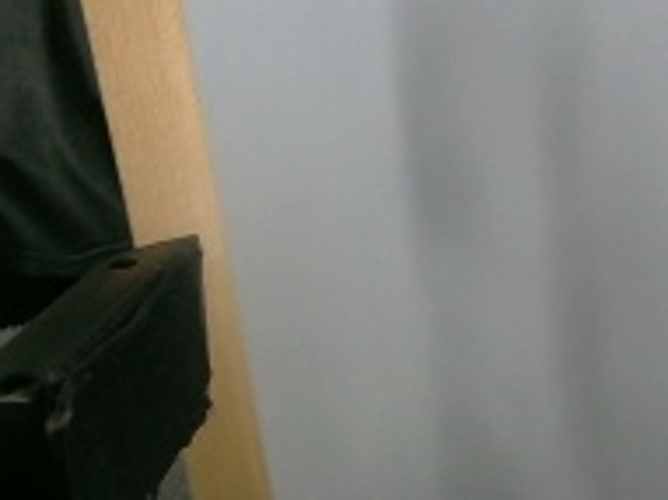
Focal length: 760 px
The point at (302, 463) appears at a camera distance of 192 mm.
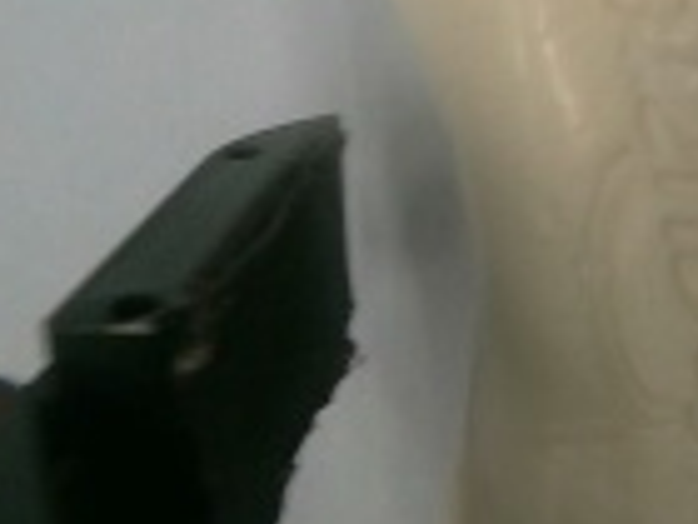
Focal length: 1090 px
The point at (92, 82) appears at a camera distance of 127 mm.
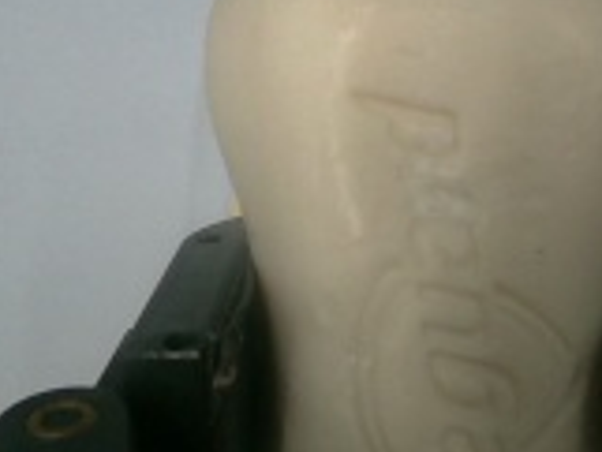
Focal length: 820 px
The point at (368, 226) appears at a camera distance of 66 mm.
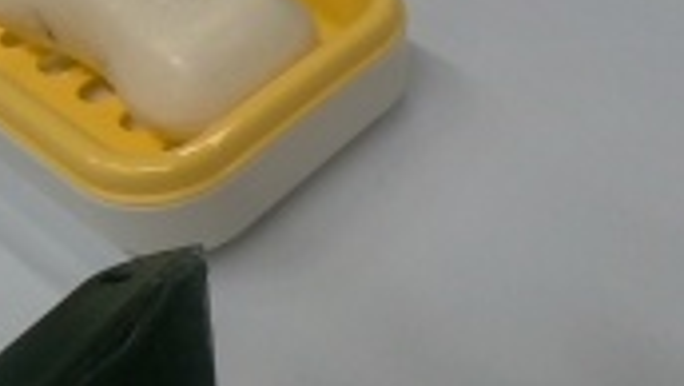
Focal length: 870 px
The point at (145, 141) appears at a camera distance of 224 mm.
